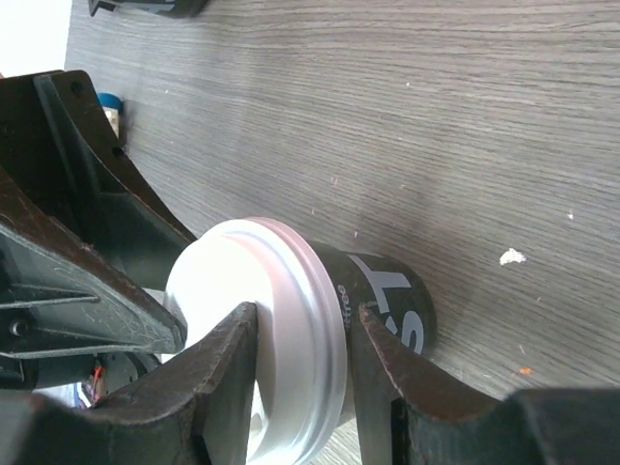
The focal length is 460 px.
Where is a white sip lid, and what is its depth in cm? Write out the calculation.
Position in the image: (250, 262)
Opposite edges: (215, 226), (322, 446)
Size in the image = sqrt((322 - 215)^2 + (446 - 226)^2) = 245 px
Actual size: about 8.1 cm
Distance = focal length * actual size / size in the image = 460 * 8.1 / 245 = 15.2 cm
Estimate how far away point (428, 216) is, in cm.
21.6
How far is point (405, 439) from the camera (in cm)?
6.7
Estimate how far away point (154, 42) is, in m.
0.401
